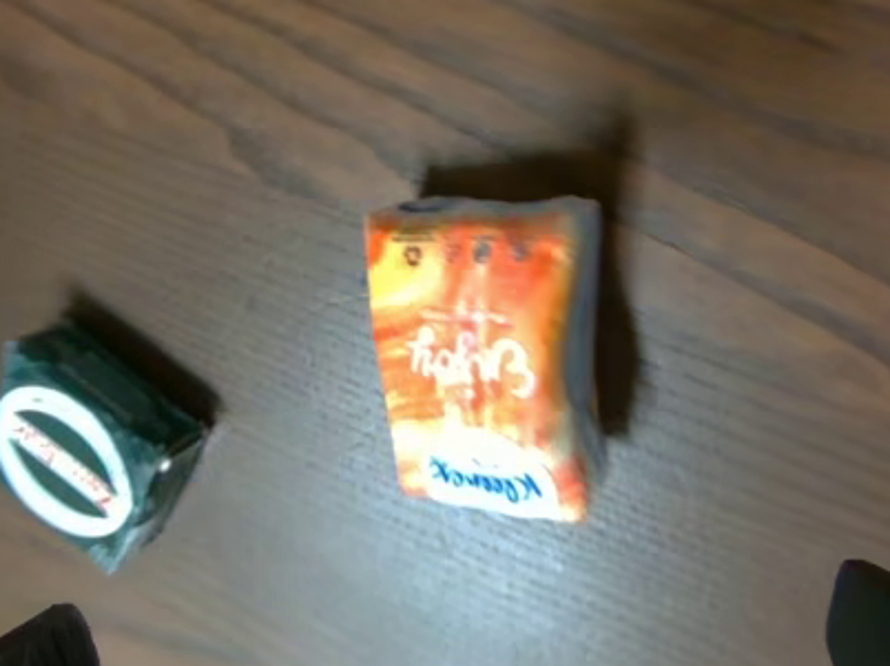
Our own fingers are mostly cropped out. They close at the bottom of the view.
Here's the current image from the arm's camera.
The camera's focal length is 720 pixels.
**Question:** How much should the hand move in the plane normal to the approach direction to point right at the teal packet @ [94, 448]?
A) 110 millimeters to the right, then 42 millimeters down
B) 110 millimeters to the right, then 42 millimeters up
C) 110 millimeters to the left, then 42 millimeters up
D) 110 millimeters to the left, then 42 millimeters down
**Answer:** D

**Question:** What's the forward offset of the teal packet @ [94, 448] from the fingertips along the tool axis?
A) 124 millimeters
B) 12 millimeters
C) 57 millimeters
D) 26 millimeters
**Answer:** A

